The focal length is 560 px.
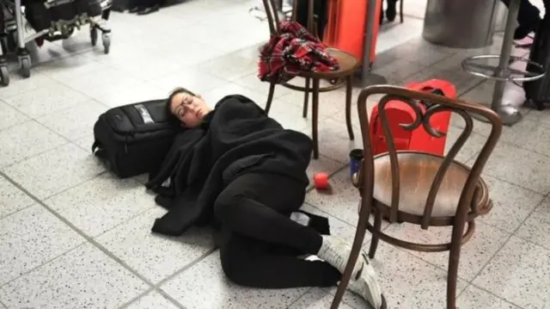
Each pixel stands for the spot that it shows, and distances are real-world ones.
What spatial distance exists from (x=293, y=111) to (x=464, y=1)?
1.80 metres

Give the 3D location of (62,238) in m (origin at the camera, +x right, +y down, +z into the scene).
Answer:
(-0.83, 0.33, 2.19)

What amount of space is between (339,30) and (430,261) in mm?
1816

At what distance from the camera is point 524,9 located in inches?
124

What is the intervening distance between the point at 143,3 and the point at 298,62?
119 inches

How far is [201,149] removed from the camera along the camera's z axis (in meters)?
2.29

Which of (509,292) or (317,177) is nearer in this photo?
(509,292)

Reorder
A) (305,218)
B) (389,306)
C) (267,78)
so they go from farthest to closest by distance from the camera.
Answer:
1. (267,78)
2. (305,218)
3. (389,306)

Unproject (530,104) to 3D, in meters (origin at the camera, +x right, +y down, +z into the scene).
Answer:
(1.52, -0.30, 3.36)

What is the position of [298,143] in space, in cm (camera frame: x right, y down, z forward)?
(9, -4, 220)

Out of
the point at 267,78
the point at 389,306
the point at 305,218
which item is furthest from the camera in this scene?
the point at 267,78

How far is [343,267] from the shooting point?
6.13 ft

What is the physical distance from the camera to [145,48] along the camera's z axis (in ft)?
13.8

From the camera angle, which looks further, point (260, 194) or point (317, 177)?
point (317, 177)

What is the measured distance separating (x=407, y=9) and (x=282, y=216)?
3835 mm

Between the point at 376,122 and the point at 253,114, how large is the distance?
20.3 inches

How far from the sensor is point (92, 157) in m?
2.74

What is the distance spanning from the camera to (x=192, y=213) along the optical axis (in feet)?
7.19

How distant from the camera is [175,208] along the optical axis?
227cm

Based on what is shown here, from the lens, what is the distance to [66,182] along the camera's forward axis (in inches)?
100

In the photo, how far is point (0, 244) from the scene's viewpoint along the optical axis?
216cm

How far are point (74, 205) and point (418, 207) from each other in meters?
1.49
